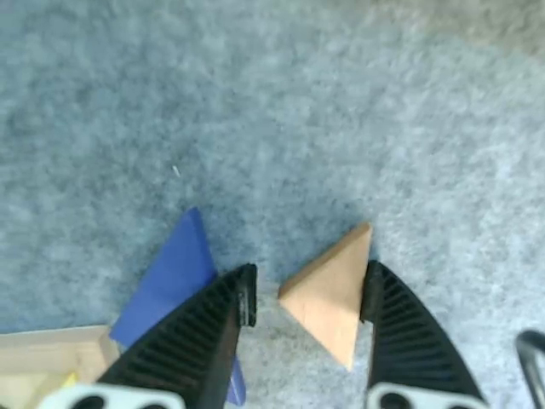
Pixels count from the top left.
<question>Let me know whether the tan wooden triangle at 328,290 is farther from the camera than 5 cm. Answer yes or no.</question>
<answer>yes</answer>
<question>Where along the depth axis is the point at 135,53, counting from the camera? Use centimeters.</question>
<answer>10.1</answer>
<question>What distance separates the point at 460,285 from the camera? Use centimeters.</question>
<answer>12.0</answer>
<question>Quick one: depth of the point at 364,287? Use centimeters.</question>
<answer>11.3</answer>
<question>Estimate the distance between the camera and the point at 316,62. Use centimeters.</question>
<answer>10.2</answer>
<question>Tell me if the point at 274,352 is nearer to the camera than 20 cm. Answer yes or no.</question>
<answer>yes</answer>
